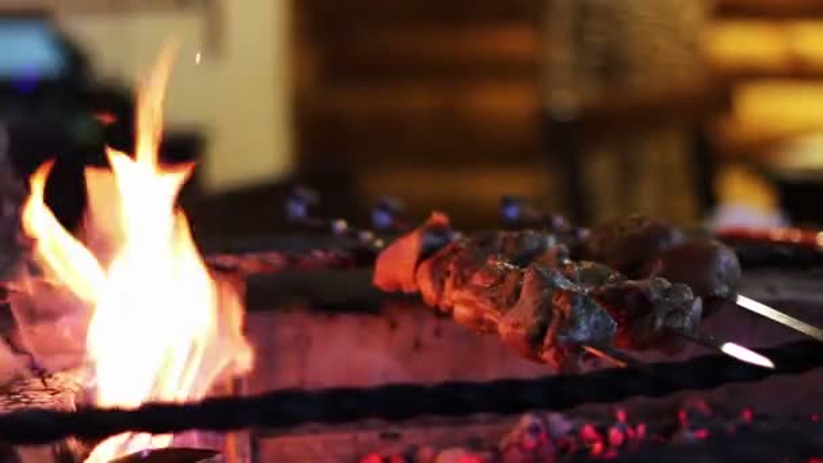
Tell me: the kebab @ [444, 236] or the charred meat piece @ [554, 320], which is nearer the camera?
charred meat piece

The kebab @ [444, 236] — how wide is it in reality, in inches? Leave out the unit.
2.2

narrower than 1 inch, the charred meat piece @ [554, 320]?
No.

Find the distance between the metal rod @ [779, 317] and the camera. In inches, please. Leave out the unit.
44.9

